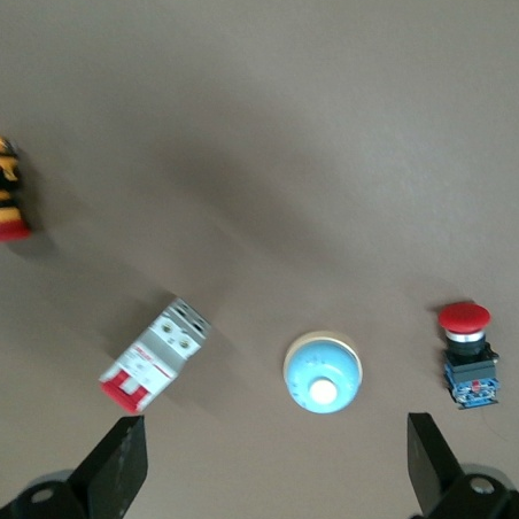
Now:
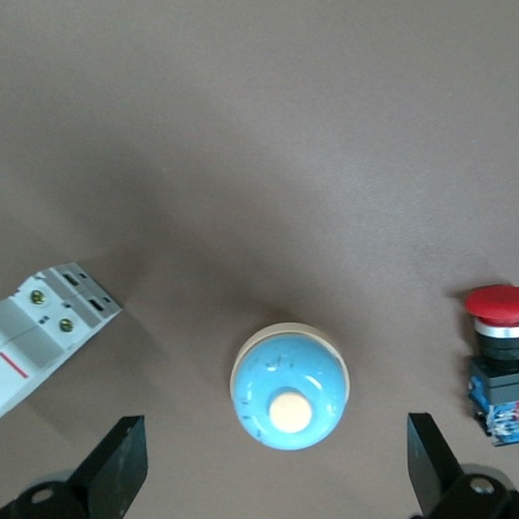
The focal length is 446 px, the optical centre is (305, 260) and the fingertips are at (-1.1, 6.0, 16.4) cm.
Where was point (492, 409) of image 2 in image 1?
[455, 386]
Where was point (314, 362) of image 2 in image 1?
[337, 359]
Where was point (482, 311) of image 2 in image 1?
[449, 325]
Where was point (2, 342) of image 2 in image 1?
[154, 358]
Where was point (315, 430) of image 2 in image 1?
[340, 400]
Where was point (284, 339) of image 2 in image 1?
[317, 344]
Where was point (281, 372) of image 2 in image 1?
[316, 366]
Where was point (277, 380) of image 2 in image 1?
[314, 372]
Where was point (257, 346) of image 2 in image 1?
[300, 349]
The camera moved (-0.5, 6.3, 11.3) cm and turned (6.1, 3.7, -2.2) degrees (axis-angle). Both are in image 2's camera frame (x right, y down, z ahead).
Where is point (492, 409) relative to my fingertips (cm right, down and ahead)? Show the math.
Match in image 1: (455, 386)
Lens distortion: small
Corrected for the turn = (455, 386) rotated by (-6.1, -3.7, 2.2) degrees = (423, 441)
Shift in x = 423 - 492 = -69 px
Pixels from centre = 423 - 305 = 118 px
Depth = (focal length * move right - pixels from centre * move ahead) / shift = (446 * (-0.5) - 118 * 11.3) / (-69) = (-223 - 1333.4) / (-69) = -1556.4 / (-69) = 22.6 cm
Right of the camera = (x - centre x) * depth / focal length = (492 - 305) * 22.6 / 446 = 9.5 cm
Down from the camera = (y - centre y) * depth / focal length = (409 - 260) * 22.6 / 446 = 7.6 cm
From the fingertips = (right, down, depth) - fingertips = (9.5, 7.6, 22.6) - (-1.1, 6.0, 16.4) = (10.6, 1.6, 6.2) cm
Would the fingertips close on that exact spot? no
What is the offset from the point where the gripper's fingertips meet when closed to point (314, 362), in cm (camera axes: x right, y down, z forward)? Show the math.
Match in image 1: (337, 359)
Lens distortion: small
Corrected for the turn = (337, 359) rotated by (-6.1, -3.7, 2.2) degrees = (304, 411)
Shift in y = 411 - 362 = 49 px
Pixels from centre = 411 - 260 = 151 px
Depth = (focal length * move down - pixels from centre * move ahead) / shift = (446 * 6.3 - 151 * 11.3) / 49 = (2809.8 - 1706.3) / 49 = 1103.5 / 49 = 22.5 cm
Right of the camera = (x - centre x) * depth / focal length = (314 - 305) * 22.5 / 446 = 0.5 cm
Down from the camera = (y - centre y) * depth / focal length = (362 - 260) * 22.5 / 446 = 5.1 cm
From the fingertips = (right, down, depth) - fingertips = (0.5, 5.1, 22.5) - (-1.1, 6.0, 16.4) = (1.6, -0.9, 6.1) cm
Would the fingertips close on that exact spot? no
